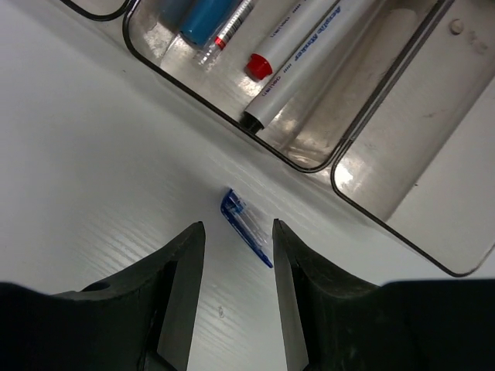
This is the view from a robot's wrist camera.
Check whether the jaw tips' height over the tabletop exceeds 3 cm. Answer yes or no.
no
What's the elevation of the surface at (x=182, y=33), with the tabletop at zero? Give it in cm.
0.0 cm
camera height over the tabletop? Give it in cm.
15.9 cm
